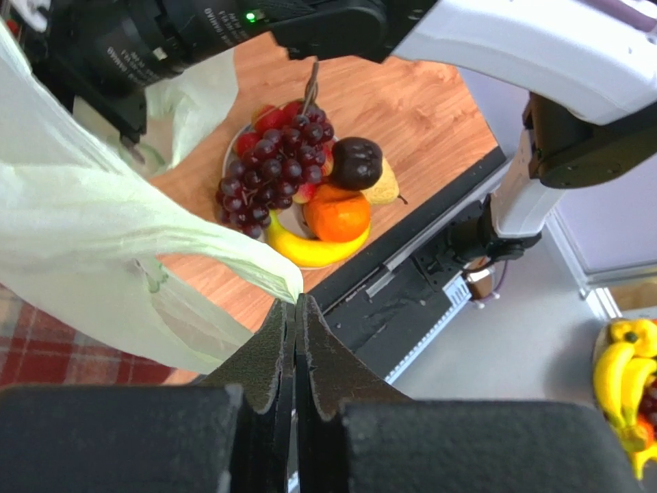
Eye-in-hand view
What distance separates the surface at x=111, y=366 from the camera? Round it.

40 cm.

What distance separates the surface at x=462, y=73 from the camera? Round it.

85 cm.

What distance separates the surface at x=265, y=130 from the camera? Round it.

48 cm.

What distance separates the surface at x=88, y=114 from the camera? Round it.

25 cm.

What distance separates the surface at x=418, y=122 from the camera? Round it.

75 cm.

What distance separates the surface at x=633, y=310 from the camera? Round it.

94 cm.

